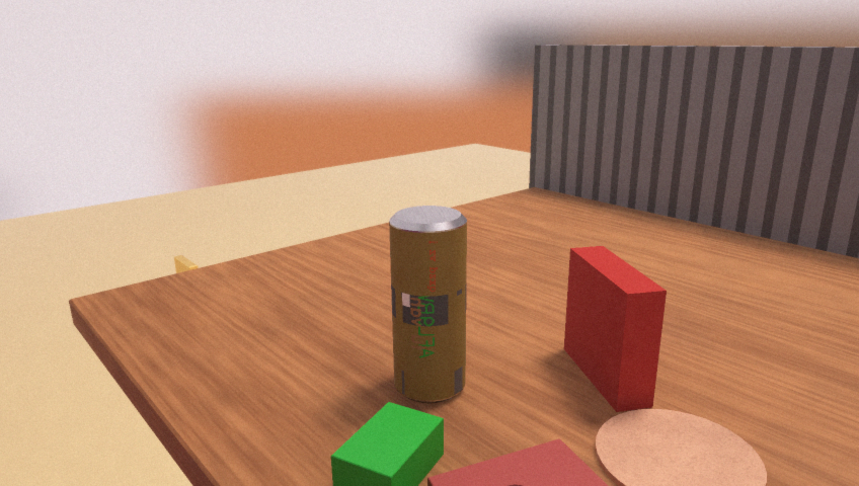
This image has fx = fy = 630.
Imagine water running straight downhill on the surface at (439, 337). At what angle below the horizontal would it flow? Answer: 90 deg
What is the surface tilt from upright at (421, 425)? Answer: 90 deg
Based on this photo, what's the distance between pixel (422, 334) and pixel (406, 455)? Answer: 0.09 m
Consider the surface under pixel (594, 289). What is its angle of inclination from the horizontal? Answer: 90 deg
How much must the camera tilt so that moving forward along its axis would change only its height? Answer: 72 deg
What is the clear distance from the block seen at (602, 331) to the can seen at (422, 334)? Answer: 0.09 m
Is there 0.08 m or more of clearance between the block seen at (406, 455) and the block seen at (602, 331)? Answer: Yes
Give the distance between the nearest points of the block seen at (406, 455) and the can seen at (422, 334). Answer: 0.04 m
